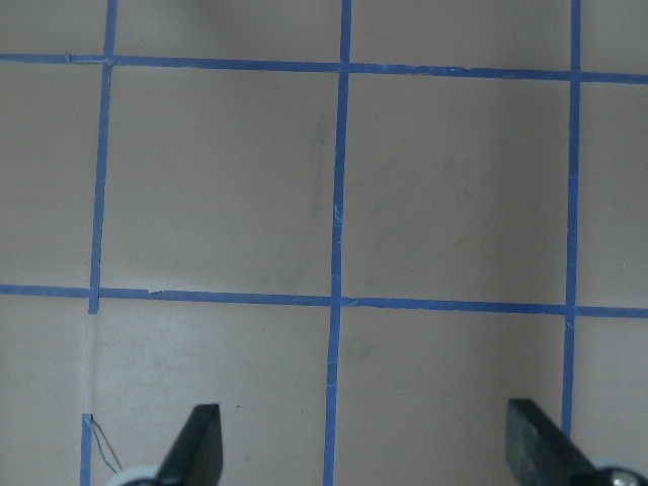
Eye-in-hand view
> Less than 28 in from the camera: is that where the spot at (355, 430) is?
yep
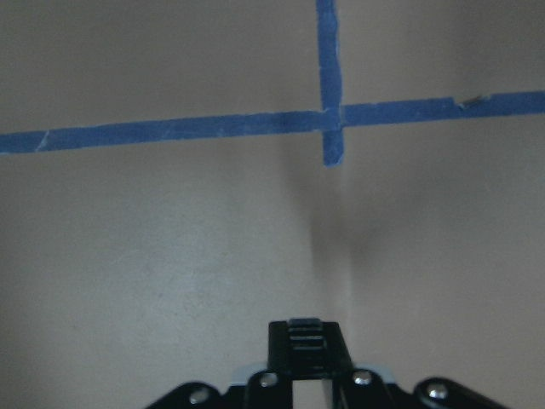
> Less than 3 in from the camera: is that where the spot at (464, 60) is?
nope
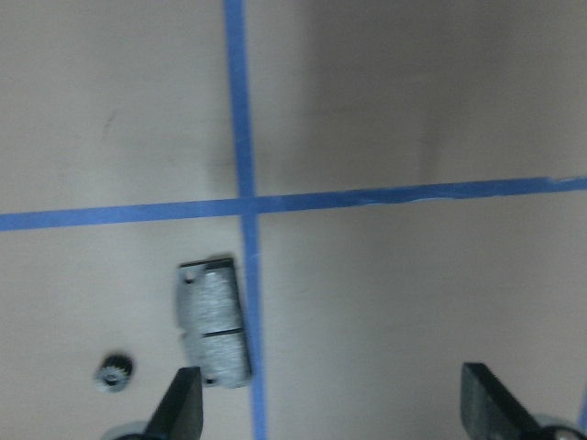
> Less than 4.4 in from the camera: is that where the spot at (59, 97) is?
nope
